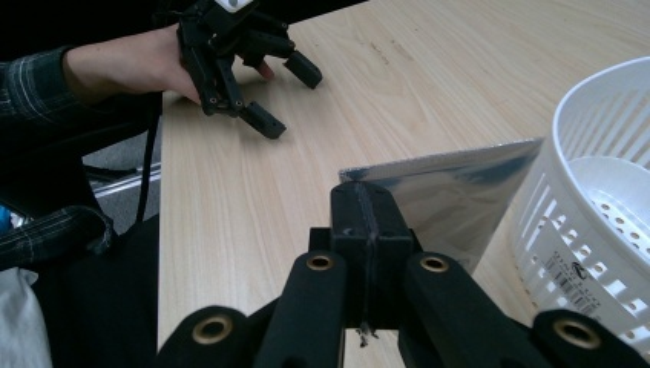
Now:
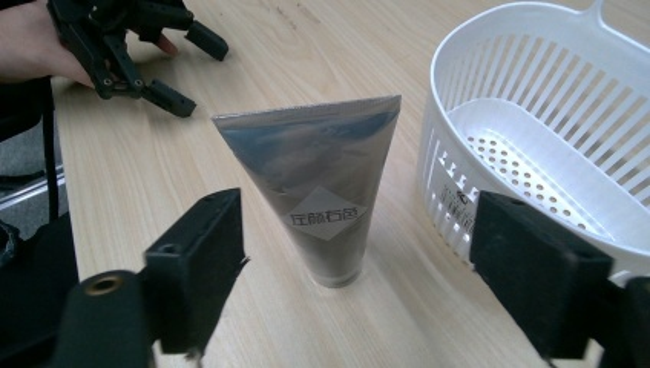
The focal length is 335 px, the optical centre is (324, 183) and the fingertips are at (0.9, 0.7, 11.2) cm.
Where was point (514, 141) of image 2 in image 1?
[634, 209]
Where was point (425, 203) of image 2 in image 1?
[519, 263]
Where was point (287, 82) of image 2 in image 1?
[375, 115]
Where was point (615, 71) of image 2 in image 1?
out of view
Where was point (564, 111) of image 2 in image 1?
out of view
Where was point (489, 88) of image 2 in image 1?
[609, 146]
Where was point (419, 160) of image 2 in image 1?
[515, 216]
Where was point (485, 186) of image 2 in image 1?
[618, 263]
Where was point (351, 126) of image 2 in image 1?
[485, 172]
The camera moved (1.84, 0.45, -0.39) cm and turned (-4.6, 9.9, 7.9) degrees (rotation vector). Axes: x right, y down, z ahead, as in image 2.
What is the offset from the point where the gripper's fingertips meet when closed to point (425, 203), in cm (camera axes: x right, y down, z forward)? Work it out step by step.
In image 1: (519, 263)
Lens distortion: small
Corrected for the turn = (519, 263) rotated by (4.6, -9.9, -7.9) degrees = (453, 209)
Disparity in x = 453 − 425 = 28 px
Pixels from centre = 453 − 324 = 129 px
Depth = (focal length × move right − pixels from centre × move ahead) ÷ disparity = (335 × 1.84 − 129 × (-0.39)) ÷ 28 = (616.4 − (-50.31)) ÷ 28 = 666.71 ÷ 28 = 23.8 cm
Right of the camera = (x − centre x) × depth ÷ focal length = (425 − 324) × 23.8 ÷ 335 = 7.2 cm
Down from the camera = (y − centre y) × depth ÷ focal length = (203 − 183) × 23.8 ÷ 335 = 1.4 cm
Offset = (right, down, depth) − fingertips = (7.2, 1.4, 23.8) − (0.9, 0.7, 11.2) = (6.3, 0.7, 12.6) cm
Between the fingers? no
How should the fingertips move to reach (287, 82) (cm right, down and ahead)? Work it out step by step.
In image 1: (375, 115)
Lens distortion: small
Corrected for the turn = (375, 115) rotated by (4.6, -9.9, -7.9) degrees = (306, 85)
Disparity in x = 306 − 287 = 19 px
Pixels from centre = 306 − 324 = -18 px
Depth = (focal length × move right − pixels from centre × move ahead) ÷ disparity = (335 × 1.84 − (-18) × (-0.39)) ÷ 19 = (616.4 − 7.02) ÷ 19 = 609.38 ÷ 19 = 32.1 cm
Right of the camera = (x − centre x) × depth ÷ focal length = (287 − 324) × 32.1 ÷ 335 = -3.5 cm
Down from the camera = (y − centre y) × depth ÷ focal length = (82 − 183) × 32.1 ÷ 335 = -9.7 cm
Offset = (right, down, depth) − fingertips = (-3.5, -9.7, 32.1) − (0.9, 0.7, 11.2) = (-4.4, -10.4, 20.9) cm
Between the fingers? no
